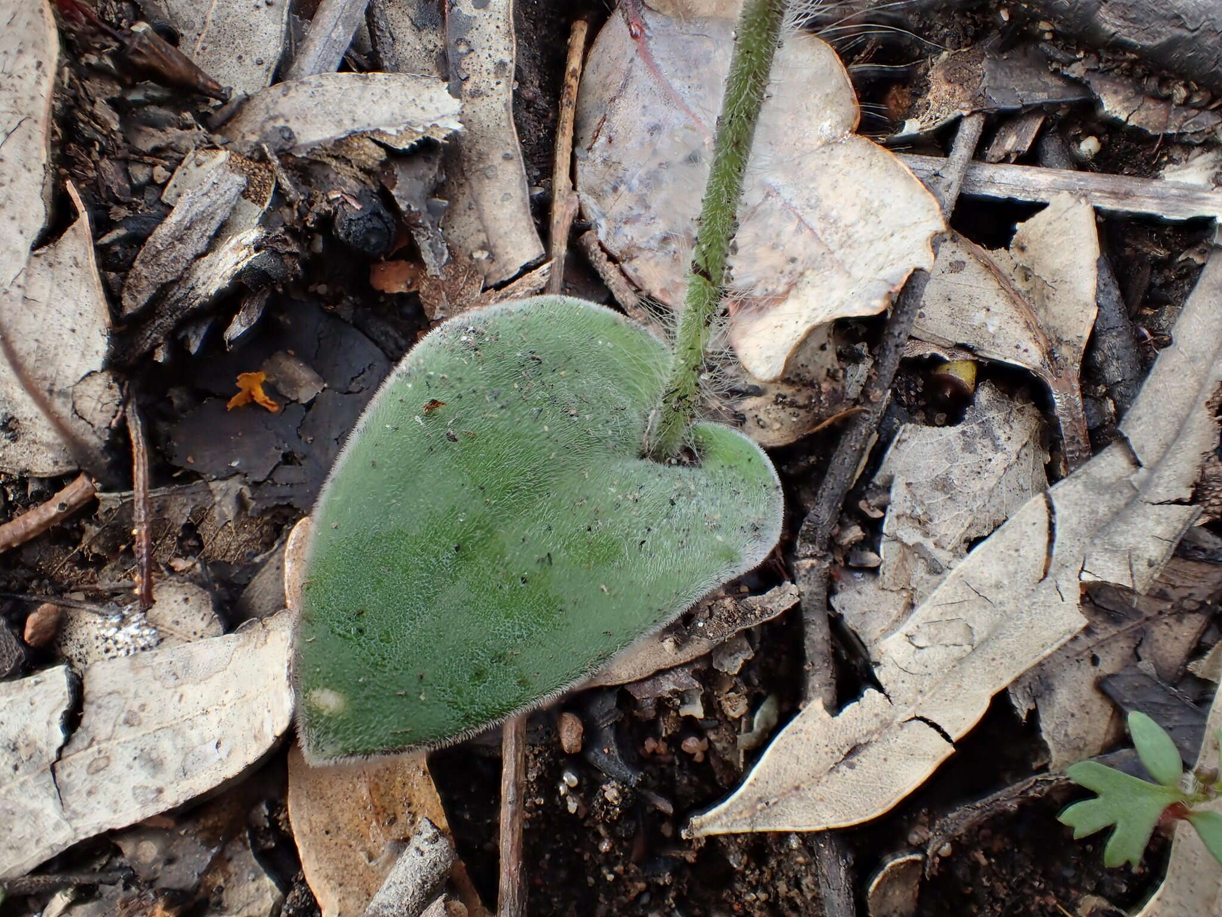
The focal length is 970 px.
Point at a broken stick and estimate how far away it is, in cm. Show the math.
Pixel: (141, 507)
Edge pixels: (129, 395), (145, 610)
Span in the image = sqrt((145 - 129)^2 + (610 - 395)^2) = 216 px
Actual span ≈ 1.4 cm
Distance = focal length * actual span / span in the image = 970 * 1.4 / 216 = 6.3 cm
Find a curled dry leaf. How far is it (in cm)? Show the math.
Pixel: (1025, 303)
Edge pixels: (1018, 227), (1072, 467)
Span in the image = sqrt((1072 - 1018)^2 + (467 - 227)^2) = 246 px
Actual span ≈ 1.7 cm
Distance = focal length * actual span / span in the image = 970 * 1.7 / 246 = 6.7 cm
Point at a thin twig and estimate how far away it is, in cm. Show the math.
Pixel: (861, 438)
Edge pixels: (808, 697), (969, 115)
Span in the image = sqrt((969 - 808)^2 + (697 - 115)^2) = 604 px
Actual span ≈ 4.1 cm
Distance = focal length * actual span / span in the image = 970 * 4.1 / 604 = 6.6 cm
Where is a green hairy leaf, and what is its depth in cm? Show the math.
Pixel: (510, 527)
Edge pixels: (301, 707), (667, 369)
Span in the image = sqrt((667 - 301)^2 + (707 - 369)^2) = 498 px
Actual span ≈ 2.9 cm
Distance = focal length * actual span / span in the image = 970 * 2.9 / 498 = 5.6 cm
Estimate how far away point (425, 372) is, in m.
0.059
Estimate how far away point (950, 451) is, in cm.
6.6
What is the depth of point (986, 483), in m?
0.065
